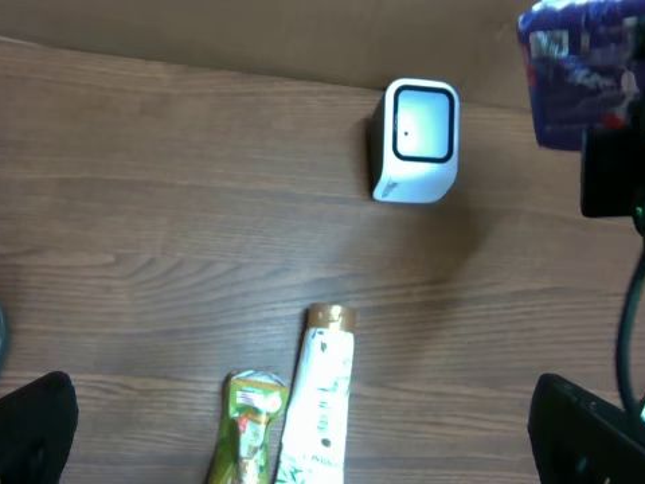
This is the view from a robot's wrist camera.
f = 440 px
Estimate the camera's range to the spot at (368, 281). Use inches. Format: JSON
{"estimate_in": 19.9}

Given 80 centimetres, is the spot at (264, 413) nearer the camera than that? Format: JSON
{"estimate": true}

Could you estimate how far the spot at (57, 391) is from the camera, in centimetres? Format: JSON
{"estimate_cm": 8.0}

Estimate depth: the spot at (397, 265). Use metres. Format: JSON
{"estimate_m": 0.520}

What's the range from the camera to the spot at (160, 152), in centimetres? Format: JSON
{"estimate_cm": 50.1}

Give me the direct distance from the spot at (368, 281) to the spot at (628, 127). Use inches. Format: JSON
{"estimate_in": 11.6}

